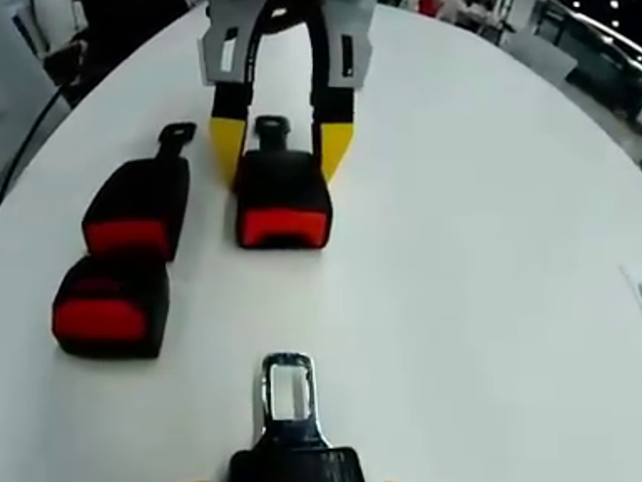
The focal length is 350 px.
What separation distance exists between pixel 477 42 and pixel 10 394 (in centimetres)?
125.4

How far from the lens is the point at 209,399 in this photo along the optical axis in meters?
0.14

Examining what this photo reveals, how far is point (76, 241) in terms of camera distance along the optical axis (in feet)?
0.61

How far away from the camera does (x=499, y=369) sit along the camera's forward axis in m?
0.18

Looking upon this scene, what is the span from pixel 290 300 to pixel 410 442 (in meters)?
0.10

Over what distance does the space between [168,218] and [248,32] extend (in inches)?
4.78

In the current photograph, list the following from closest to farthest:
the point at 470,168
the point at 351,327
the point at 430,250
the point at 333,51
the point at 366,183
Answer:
the point at 351,327 → the point at 333,51 → the point at 430,250 → the point at 366,183 → the point at 470,168

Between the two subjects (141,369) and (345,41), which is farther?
(345,41)

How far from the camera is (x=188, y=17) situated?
2.127 ft

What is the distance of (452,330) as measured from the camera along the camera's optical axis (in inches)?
7.60

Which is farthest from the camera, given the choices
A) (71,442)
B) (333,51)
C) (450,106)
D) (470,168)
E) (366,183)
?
(450,106)

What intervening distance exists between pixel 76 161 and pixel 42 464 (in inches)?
9.36

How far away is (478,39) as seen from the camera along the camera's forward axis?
968mm

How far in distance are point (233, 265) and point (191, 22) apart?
667mm

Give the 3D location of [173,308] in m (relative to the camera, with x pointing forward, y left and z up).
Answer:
(0.169, 0.076, -0.033)

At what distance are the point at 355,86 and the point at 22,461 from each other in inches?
11.03

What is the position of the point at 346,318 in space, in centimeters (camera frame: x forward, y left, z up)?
(18.5, -1.4, -4.1)

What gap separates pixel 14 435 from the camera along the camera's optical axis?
0.333 ft

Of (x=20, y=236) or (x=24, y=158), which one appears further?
(x=24, y=158)

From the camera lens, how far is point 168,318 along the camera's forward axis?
16.4 cm

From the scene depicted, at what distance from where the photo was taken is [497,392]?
17.1cm

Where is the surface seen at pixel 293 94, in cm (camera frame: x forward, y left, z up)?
(37.0, 2.6, 16.3)
